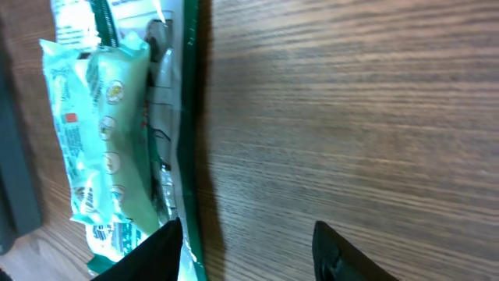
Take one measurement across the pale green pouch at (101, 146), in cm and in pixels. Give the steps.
True size ≈ 10.8 cm
Edge pixels: (95, 51), (107, 223)
Size in pixels = √((107 − 95)² + (223 − 51)²) = 172 px
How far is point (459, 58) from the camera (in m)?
0.08
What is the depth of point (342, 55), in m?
0.10
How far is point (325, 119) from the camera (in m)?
0.11
